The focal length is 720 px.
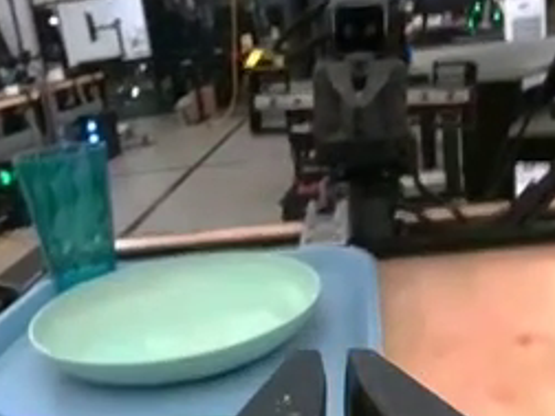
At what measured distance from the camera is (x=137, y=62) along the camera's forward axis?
5653 mm

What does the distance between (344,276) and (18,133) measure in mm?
4782

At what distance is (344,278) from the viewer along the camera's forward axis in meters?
0.697

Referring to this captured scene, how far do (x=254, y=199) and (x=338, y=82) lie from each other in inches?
135.89

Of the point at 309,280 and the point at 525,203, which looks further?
the point at 525,203

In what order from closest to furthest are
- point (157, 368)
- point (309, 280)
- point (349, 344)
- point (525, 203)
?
point (157, 368) → point (349, 344) → point (309, 280) → point (525, 203)

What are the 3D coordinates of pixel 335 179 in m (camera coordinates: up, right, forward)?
(0.029, 0.062, 0.768)

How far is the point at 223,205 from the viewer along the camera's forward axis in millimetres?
3986

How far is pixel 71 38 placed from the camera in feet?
18.374

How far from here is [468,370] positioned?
1.621 ft

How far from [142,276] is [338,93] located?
0.282m

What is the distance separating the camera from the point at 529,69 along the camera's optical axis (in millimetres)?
1079

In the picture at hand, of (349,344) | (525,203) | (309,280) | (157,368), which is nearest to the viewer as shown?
(157,368)

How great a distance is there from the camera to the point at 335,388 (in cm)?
49.5

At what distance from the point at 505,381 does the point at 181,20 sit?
17.723 ft

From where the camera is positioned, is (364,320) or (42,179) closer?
(364,320)

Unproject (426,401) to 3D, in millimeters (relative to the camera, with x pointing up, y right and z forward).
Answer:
(-23, 18, 84)

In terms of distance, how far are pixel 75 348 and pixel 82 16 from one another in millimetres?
5403

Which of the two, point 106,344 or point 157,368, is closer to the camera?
point 157,368

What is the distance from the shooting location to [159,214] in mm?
3899

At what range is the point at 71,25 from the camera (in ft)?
18.312

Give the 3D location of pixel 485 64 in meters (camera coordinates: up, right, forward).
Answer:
(0.225, 0.330, 1.157)

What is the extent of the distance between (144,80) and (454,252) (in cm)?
516.6
